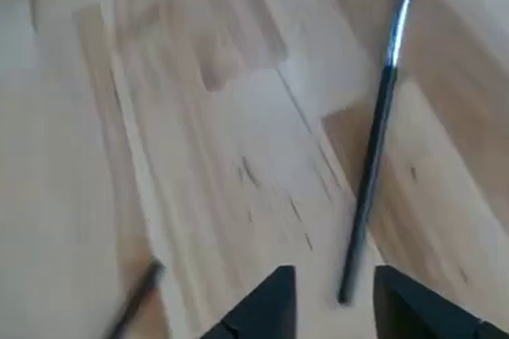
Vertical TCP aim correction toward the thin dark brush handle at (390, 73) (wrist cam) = up
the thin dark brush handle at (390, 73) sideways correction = 28 millimetres to the right
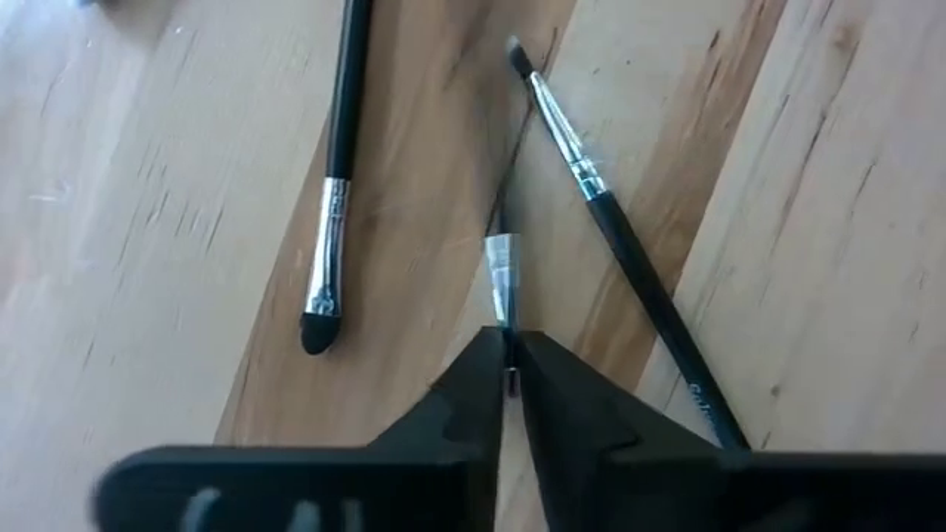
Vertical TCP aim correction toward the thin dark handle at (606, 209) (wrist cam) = up
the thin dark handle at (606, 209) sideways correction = 14 millimetres to the right
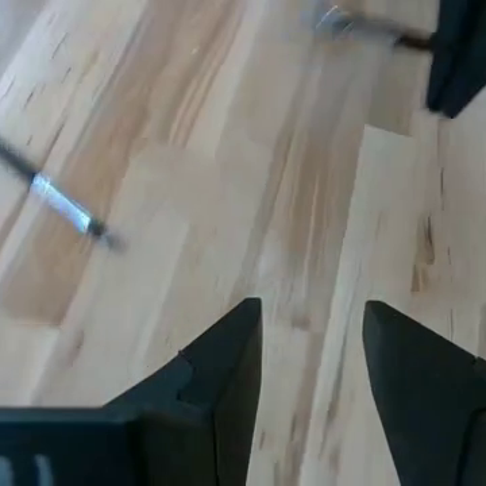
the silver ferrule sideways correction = 142 millimetres to the left
